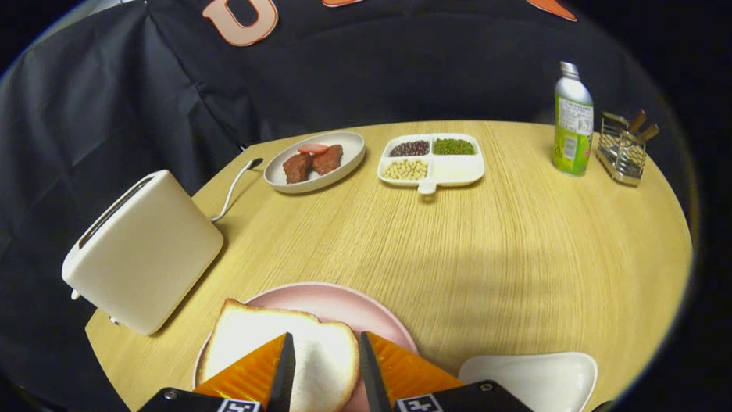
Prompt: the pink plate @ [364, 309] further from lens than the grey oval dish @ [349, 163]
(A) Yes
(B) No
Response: (B)

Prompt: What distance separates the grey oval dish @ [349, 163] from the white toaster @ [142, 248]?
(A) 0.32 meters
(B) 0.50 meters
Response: (A)

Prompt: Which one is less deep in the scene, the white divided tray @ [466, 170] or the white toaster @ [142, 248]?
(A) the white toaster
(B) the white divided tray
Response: (A)

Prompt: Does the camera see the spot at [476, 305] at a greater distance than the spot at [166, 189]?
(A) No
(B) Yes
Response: (A)

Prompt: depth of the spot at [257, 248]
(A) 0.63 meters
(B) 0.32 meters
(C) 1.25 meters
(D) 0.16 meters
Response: (B)

